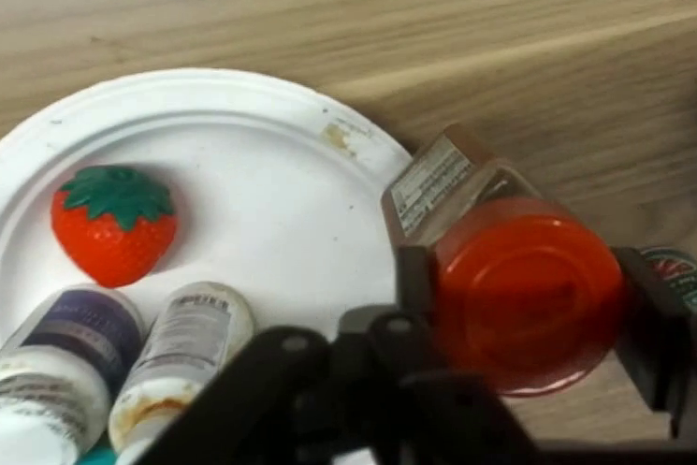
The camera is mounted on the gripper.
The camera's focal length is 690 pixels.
the toy strawberry at column 110, row 207 width estimate ... 0.041m.
nearest to cam (the toy strawberry at column 110, row 207|the white tray) ... The toy strawberry.
sensor-to-white cap at column 10, row 438 distance ... 0.217m.
